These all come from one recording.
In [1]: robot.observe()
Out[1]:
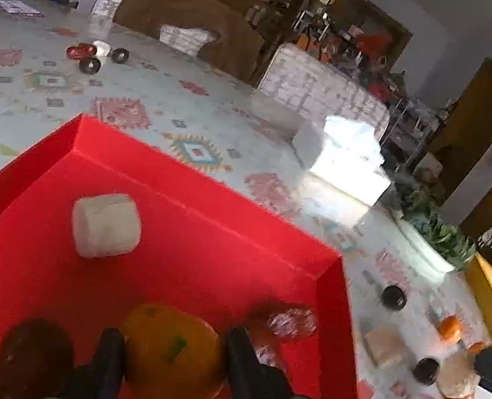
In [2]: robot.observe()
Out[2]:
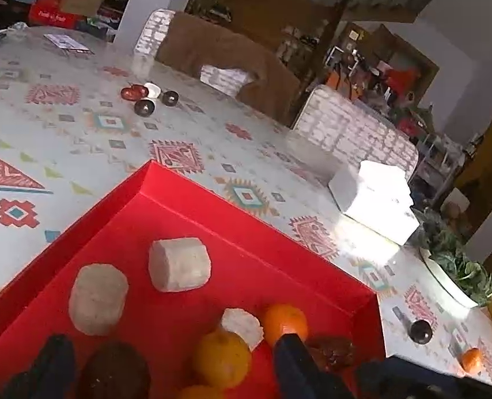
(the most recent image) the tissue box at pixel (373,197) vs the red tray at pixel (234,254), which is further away the tissue box
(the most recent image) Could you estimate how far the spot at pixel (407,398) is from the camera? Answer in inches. approximately 5.6 inches
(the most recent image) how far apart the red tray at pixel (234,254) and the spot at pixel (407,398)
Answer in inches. approximately 7.2 inches
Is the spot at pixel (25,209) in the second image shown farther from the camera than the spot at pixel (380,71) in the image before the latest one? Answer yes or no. no
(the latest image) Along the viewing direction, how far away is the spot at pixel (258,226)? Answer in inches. approximately 11.5 inches
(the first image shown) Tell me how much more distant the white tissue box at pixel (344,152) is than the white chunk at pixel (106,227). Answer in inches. approximately 12.0 inches
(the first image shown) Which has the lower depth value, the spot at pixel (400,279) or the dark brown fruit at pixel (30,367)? the dark brown fruit at pixel (30,367)
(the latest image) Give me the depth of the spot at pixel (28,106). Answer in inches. approximately 13.3 inches
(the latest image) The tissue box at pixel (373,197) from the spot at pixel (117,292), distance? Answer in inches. approximately 16.7 inches
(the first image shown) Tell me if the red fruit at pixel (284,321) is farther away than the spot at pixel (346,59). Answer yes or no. no
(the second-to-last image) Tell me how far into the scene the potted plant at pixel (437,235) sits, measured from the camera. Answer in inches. approximately 21.0 inches
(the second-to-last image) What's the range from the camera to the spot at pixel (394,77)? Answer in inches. approximately 172.3 inches
